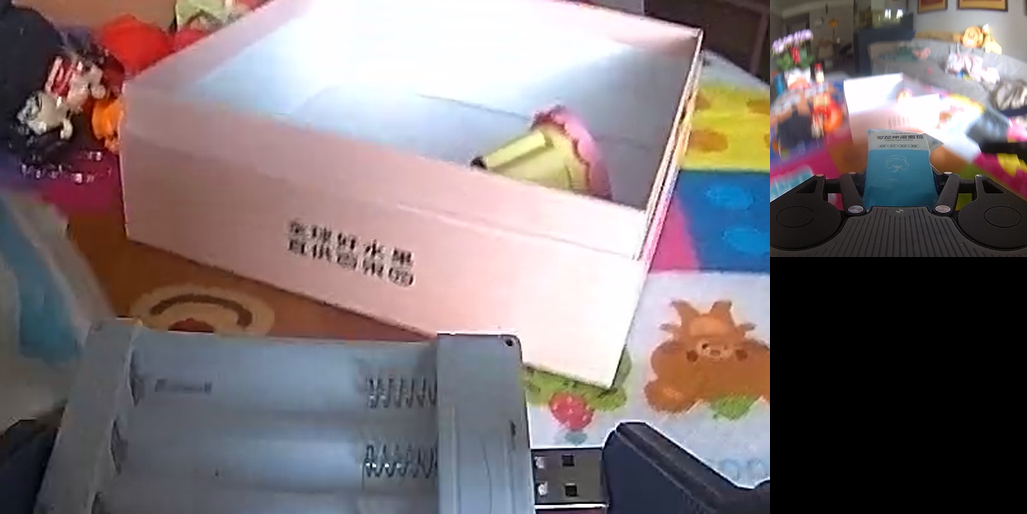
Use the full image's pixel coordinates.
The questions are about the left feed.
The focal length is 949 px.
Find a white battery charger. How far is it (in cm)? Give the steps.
Location: (289, 470)
Edge pixels: (47, 468), (533, 480)
Apparent size = sqrt((533 - 47)^2 + (480 - 468)^2) = 486 px
Actual size: about 6.2 cm
Distance from the camera = focal length * actual size / apparent size = 949 * 6.2 / 486 = 12.1 cm
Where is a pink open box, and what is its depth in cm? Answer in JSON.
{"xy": [404, 177], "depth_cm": 30.8}
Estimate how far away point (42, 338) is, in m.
0.203
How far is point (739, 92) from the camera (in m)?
0.517
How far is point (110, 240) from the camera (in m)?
0.379
